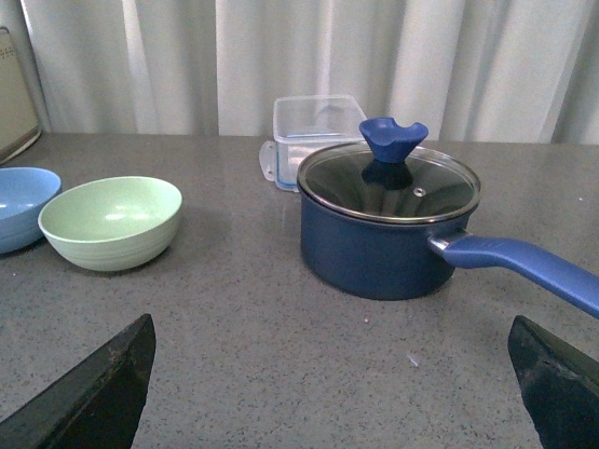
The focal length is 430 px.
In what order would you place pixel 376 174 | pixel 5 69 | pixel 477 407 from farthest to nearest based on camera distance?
pixel 5 69, pixel 376 174, pixel 477 407

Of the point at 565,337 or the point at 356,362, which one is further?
the point at 565,337

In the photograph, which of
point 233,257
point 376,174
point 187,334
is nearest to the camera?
point 187,334

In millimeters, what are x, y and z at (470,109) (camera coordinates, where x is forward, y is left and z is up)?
(768, -302, 204)

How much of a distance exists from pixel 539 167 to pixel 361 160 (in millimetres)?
389

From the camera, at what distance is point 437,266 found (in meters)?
0.379

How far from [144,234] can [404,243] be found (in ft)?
0.755

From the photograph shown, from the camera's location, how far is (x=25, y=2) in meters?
0.660

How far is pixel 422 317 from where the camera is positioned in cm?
37.7

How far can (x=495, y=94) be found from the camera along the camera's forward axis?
0.745 meters

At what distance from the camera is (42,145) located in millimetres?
736

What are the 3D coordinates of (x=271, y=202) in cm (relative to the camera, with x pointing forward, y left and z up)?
(56.3, 3.7, 2.9)

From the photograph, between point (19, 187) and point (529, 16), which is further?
point (529, 16)

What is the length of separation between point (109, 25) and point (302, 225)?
0.536 meters

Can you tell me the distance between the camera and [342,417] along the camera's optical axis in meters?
0.290

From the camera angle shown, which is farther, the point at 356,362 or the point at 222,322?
the point at 222,322

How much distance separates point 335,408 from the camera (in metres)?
0.296

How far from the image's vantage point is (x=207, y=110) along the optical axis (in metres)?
0.789

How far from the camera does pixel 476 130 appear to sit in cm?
78.5

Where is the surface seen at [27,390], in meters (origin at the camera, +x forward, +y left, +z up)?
(0.302, 0.197, -0.120)

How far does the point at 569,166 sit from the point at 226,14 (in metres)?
0.591

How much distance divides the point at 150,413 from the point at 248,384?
70 millimetres

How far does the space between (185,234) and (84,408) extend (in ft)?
1.415
